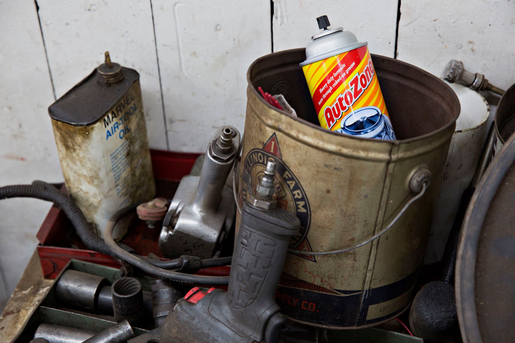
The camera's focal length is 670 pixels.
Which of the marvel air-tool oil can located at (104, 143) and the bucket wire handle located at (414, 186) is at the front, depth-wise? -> the bucket wire handle
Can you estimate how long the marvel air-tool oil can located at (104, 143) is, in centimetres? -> approx. 28.9cm
